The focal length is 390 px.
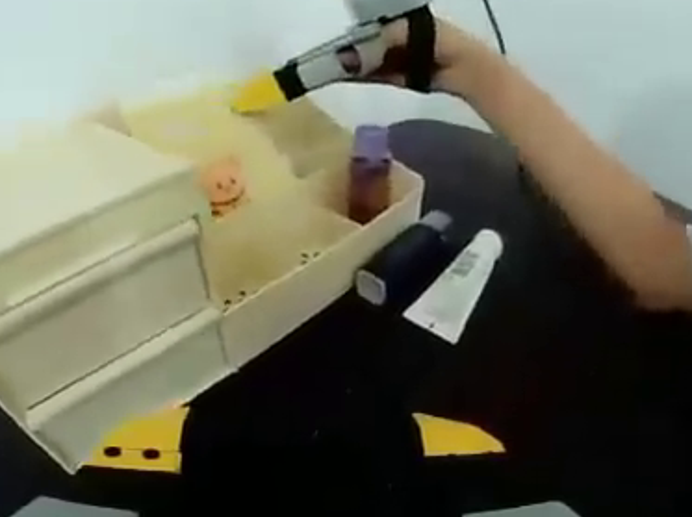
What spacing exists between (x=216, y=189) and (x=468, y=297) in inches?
8.40

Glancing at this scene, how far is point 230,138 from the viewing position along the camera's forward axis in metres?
0.301

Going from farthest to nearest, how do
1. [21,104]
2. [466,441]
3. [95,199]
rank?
[21,104], [95,199], [466,441]

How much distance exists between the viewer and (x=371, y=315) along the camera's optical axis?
29.1 centimetres

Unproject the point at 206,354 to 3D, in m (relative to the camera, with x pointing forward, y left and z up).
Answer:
(0.221, 0.082, -0.059)

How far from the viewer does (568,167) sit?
257 mm

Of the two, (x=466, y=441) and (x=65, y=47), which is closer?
(x=466, y=441)

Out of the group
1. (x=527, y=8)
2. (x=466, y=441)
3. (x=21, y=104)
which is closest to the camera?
(x=466, y=441)

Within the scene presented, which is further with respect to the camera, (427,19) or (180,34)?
(180,34)

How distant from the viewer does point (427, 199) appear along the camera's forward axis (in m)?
0.440

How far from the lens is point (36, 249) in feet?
0.382

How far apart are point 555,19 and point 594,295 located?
1.427 ft

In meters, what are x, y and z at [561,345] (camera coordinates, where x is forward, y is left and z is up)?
(0.261, -0.164, -0.066)

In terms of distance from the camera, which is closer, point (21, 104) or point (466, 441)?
point (466, 441)

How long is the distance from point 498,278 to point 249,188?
22.6 centimetres

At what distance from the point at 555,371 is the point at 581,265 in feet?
0.476

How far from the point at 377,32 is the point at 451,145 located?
0.369m

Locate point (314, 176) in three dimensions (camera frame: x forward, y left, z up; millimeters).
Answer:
(333, 27, 70)

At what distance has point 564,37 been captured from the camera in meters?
0.469

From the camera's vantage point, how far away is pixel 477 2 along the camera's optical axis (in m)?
0.521

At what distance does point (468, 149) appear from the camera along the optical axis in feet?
1.893

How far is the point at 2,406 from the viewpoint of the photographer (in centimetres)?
12.0

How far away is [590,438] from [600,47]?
542mm
